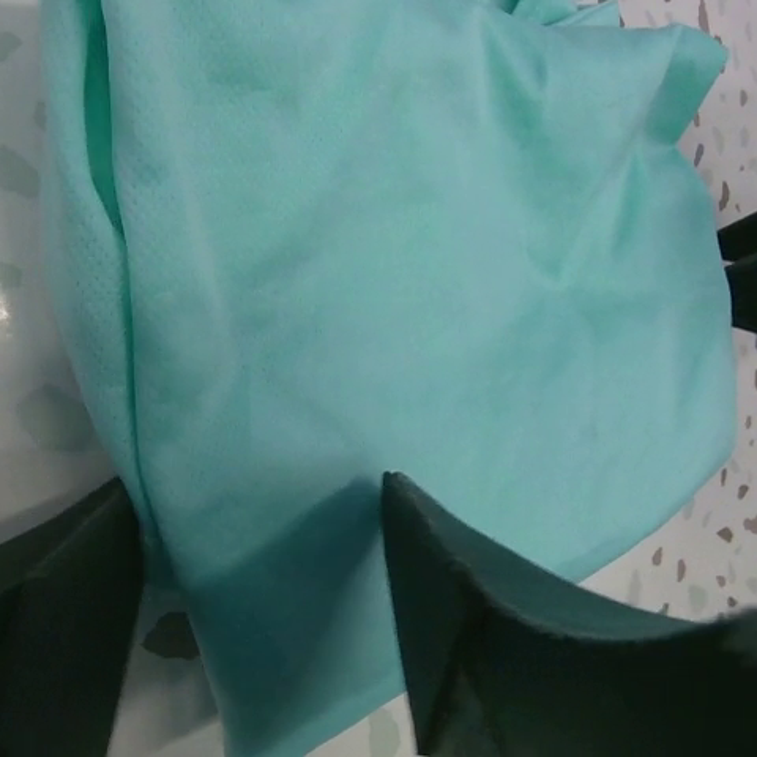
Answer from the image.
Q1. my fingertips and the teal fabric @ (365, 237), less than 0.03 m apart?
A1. no

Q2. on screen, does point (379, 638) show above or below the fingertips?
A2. below

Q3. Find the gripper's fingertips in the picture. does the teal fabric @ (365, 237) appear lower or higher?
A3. higher

